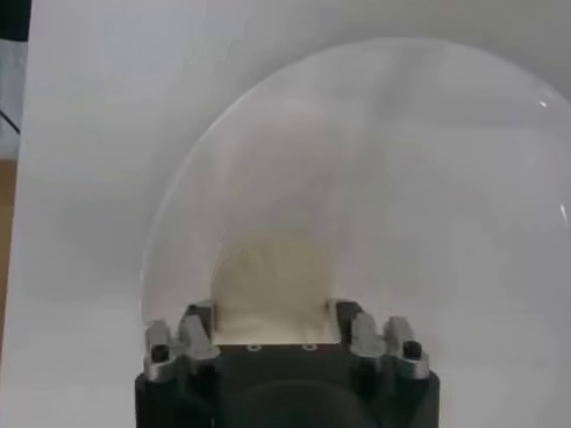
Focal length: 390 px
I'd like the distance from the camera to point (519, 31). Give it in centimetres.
In this image, the depth of point (519, 31) is roughly 26.8 centimetres.
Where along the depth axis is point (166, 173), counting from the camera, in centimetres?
As far as I can tell, point (166, 173) is 23.7 centimetres from the camera.
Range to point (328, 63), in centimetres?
The distance between the lens and point (328, 63) is 24.0 centimetres.
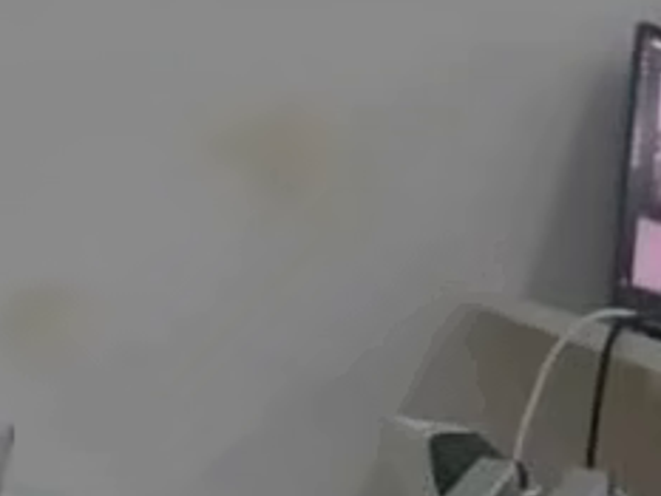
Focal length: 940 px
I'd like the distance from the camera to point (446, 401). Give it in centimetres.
In this image, the depth of point (446, 401) is roughly 86.1 centimetres.
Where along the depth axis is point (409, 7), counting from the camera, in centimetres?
As far as I can tell, point (409, 7) is 81.4 centimetres from the camera.
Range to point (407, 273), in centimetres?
The distance between the lens and point (407, 273) is 83.7 centimetres.
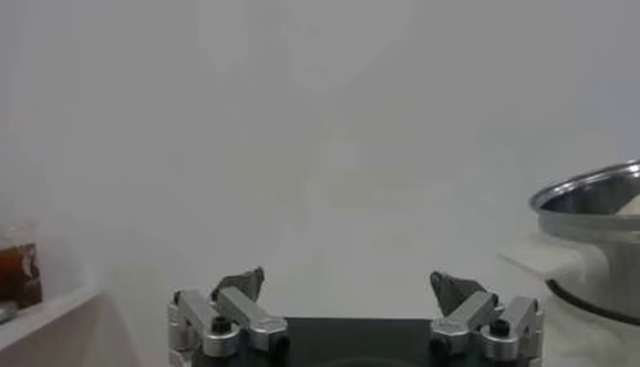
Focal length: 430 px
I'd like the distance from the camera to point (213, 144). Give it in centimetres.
In this image, the depth of point (213, 144) is roughly 68.8 centimetres.
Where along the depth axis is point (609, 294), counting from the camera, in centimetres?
As far as I can tell, point (609, 294) is 28.6 centimetres from the camera.
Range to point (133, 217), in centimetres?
The distance between the lens and point (133, 217) is 70.4 centimetres.
